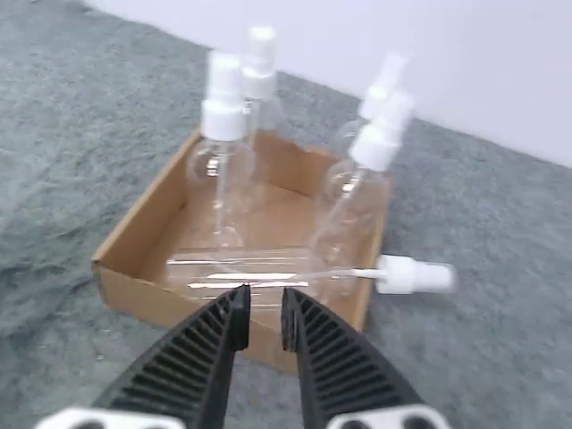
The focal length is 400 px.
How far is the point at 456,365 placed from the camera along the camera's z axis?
1.019 feet

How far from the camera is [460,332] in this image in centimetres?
32.9

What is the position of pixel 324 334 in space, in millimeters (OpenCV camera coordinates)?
(8, 32, 108)

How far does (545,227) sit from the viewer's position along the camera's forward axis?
416mm

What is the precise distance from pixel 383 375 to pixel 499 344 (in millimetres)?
285

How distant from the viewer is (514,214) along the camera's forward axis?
42.2 cm

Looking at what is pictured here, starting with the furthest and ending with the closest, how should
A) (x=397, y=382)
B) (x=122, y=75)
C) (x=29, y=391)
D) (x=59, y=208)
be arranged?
(x=122, y=75) → (x=59, y=208) → (x=29, y=391) → (x=397, y=382)

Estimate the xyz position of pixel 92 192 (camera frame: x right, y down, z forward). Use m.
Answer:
(-0.180, -0.020, 0.363)

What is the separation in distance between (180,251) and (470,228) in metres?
0.279

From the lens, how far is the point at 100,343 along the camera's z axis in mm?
273

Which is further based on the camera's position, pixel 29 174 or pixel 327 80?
pixel 327 80

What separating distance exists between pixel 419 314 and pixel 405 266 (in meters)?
0.051

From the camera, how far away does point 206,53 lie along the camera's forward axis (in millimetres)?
548

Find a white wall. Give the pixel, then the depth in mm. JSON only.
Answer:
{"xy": [448, 54], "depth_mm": 491}

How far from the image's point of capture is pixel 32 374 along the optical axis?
257mm

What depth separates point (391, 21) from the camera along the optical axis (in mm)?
489

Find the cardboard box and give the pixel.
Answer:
(133, 269)

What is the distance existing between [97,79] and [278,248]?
1.022ft

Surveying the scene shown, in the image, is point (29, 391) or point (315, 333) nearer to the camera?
point (315, 333)
